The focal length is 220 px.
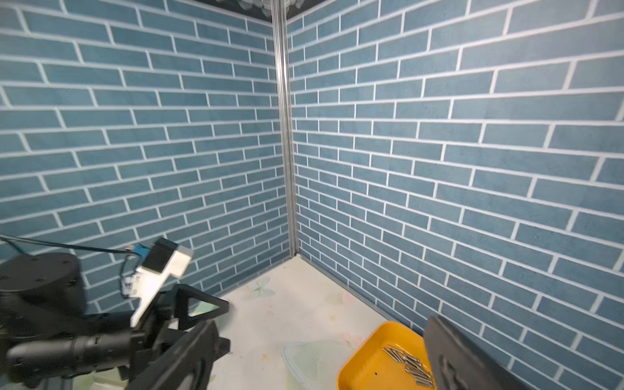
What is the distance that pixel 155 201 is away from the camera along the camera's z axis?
0.616m

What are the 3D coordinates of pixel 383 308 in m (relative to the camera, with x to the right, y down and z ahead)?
(0.229, 0.331, 0.726)

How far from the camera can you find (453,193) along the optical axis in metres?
0.489

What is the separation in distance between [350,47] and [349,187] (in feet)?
1.172

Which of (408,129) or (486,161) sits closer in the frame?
(486,161)

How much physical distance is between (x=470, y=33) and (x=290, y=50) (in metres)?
0.532

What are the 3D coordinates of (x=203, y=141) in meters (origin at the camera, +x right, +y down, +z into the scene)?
(-0.336, -0.169, 0.661)

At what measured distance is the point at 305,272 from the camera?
891mm

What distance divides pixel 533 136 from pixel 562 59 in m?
0.106

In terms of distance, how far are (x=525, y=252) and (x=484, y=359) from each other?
1.609 ft

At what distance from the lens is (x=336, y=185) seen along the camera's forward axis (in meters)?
0.737

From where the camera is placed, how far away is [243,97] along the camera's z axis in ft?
2.338

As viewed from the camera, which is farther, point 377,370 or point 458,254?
point 377,370

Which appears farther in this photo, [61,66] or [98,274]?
[98,274]

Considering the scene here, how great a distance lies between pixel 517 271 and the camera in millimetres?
428

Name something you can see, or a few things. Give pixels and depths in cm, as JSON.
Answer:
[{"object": "storage box", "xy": [371, 351], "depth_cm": 57.1}]

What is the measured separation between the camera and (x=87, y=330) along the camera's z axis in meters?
0.246

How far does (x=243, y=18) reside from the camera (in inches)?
25.81
